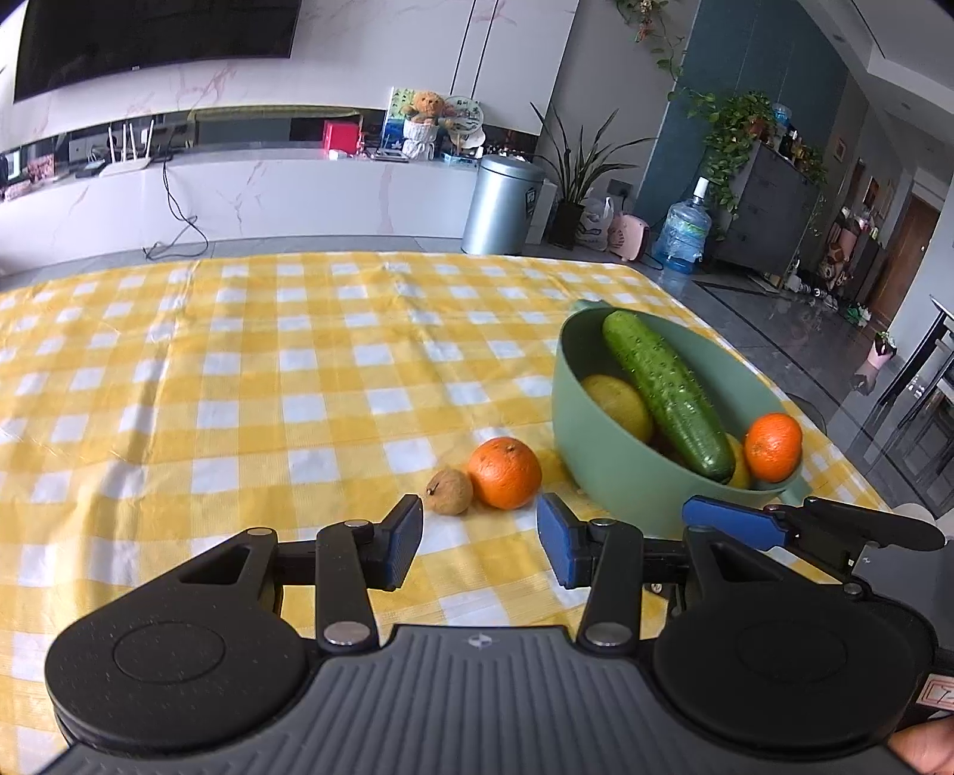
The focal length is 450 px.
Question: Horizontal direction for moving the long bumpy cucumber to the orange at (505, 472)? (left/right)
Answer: Left.

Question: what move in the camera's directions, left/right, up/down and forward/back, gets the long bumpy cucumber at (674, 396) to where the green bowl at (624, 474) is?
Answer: Left 4.3 cm, then down 4.3 cm, then back 2.8 cm.

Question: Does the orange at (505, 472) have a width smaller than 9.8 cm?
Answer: Yes.

